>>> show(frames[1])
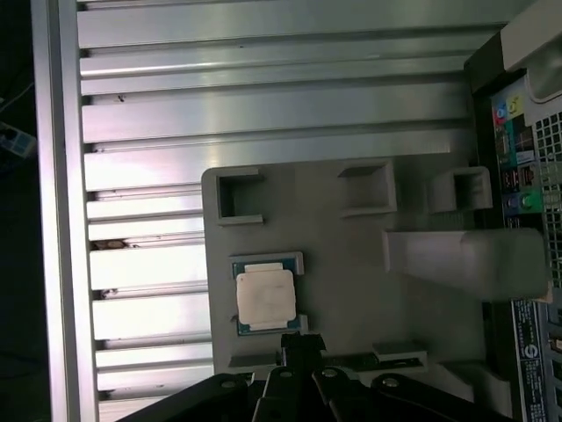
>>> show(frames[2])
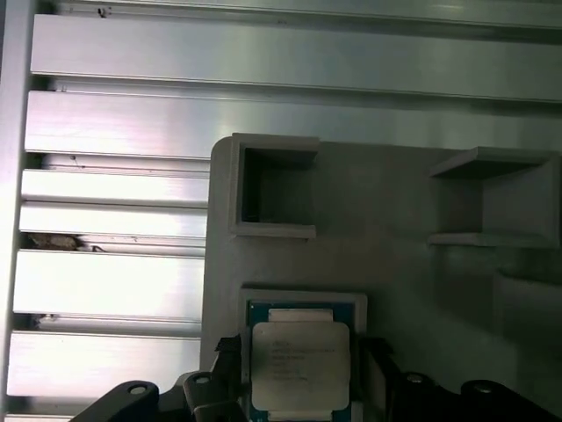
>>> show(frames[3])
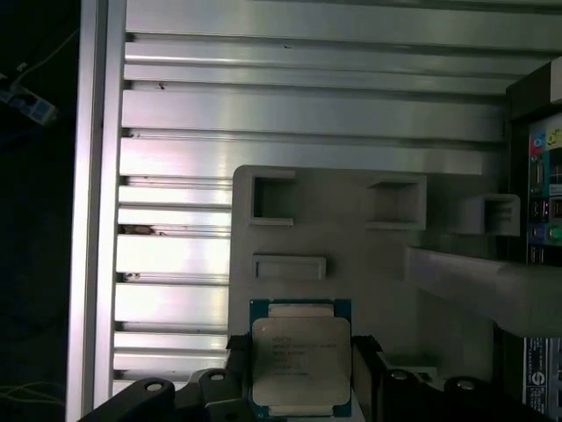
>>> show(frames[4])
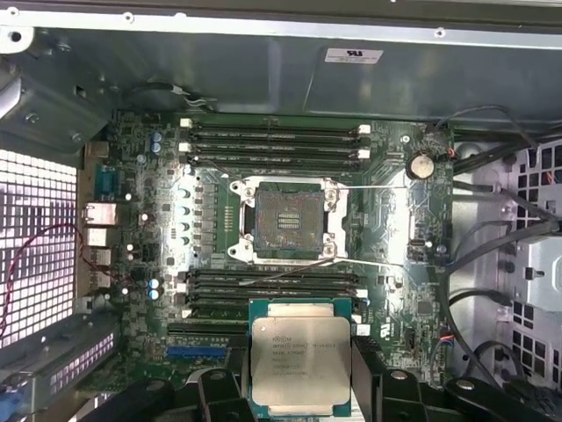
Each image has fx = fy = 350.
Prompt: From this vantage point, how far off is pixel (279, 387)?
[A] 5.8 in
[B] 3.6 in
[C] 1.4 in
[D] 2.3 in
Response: [A] 5.8 in

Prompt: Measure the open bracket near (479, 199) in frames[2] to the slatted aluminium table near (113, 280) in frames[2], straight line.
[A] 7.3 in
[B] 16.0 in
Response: [A] 7.3 in

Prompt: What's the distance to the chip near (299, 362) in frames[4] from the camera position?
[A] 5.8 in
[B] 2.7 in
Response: [A] 5.8 in

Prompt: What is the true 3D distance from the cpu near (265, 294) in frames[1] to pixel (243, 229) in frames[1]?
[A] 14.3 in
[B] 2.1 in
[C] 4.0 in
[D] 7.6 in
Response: [B] 2.1 in

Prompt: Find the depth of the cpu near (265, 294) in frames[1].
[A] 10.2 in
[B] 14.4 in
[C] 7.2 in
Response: [A] 10.2 in

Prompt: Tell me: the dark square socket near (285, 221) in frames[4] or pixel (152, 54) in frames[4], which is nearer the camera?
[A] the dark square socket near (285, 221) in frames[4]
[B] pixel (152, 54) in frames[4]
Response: [B] pixel (152, 54) in frames[4]

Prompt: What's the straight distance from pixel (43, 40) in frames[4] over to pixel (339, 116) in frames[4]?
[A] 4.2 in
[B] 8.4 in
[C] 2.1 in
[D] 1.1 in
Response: [B] 8.4 in

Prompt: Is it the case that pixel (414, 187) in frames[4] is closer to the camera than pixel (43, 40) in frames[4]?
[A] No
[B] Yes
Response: [A] No

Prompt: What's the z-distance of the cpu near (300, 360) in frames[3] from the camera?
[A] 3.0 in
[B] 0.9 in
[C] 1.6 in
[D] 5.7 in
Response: [D] 5.7 in

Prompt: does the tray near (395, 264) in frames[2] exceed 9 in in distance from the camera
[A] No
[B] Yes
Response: [A] No

